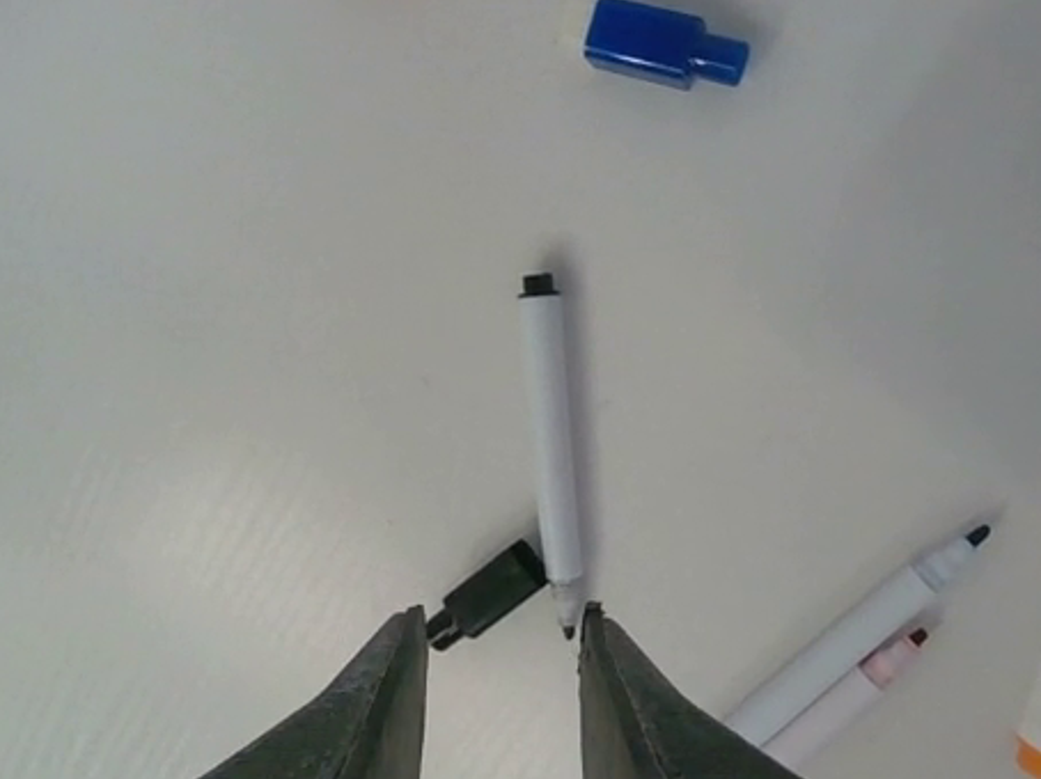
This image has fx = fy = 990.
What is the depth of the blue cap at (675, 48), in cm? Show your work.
True size ≈ 3.5 cm
Edges: (582, 25), (746, 66)
Size in pixels = √((746 − 582)² + (66 − 25)²) = 169 px
Distance = focal length × true size / size in pixels = 990 × 3.5 / 169 = 20.5 cm
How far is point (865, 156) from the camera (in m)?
0.205
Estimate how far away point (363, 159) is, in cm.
23.9
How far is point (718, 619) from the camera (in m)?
0.232
